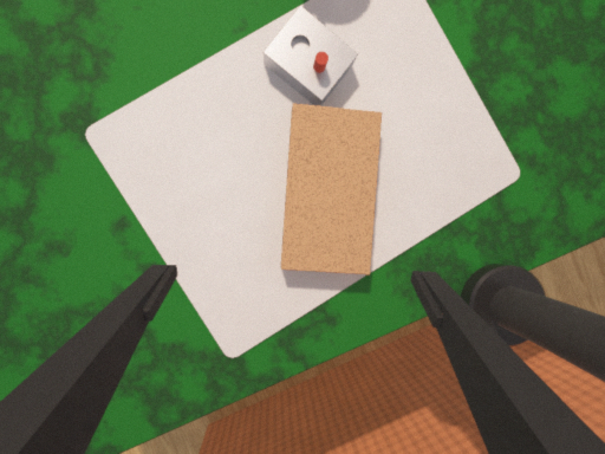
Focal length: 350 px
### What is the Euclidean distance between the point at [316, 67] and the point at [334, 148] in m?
0.079 m

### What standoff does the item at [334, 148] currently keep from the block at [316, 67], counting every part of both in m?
0.005 m

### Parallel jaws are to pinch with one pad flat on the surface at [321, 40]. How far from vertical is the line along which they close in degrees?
0 degrees

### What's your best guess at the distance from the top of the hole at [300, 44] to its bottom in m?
0.007 m

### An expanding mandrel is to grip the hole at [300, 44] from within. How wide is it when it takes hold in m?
0.019 m

